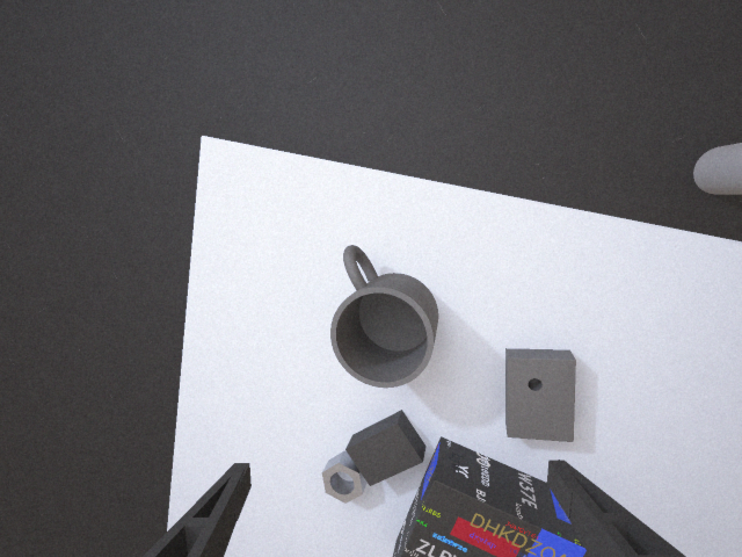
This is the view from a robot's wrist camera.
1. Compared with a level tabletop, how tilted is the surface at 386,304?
roughly 0°
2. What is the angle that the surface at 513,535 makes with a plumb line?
roughly 90°
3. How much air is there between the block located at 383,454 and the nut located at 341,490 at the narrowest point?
roughly 0.5 cm
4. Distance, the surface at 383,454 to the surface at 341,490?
roughly 7.0 cm
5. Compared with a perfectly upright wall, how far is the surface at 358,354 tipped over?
roughly 1°
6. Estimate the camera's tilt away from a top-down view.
roughly 18°
